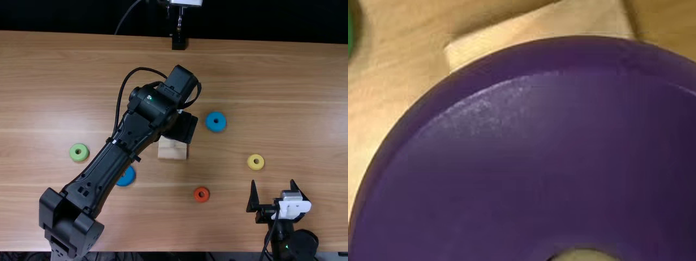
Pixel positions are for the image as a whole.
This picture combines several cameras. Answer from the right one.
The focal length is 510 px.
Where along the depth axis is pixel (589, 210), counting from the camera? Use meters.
Approx. 0.072 m
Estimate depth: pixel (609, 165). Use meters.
Approx. 0.070 m
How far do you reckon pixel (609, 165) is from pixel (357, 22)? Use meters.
Approx. 0.213 m
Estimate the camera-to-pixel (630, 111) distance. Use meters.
Approx. 0.068 m
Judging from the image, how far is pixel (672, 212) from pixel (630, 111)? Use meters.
Approx. 0.016 m
